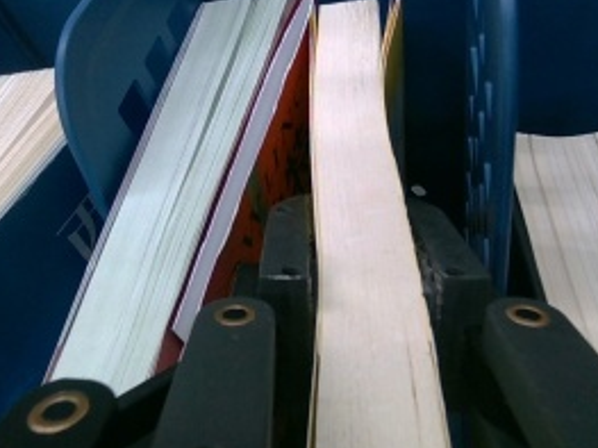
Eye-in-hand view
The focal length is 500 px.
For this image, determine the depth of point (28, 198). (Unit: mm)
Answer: About 120 mm
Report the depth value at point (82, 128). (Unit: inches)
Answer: About 4.0 in
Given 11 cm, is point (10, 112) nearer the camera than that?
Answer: No
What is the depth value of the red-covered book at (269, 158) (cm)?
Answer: About 10.4 cm
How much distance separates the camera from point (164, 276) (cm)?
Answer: About 9.2 cm
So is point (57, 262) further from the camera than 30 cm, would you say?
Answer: No
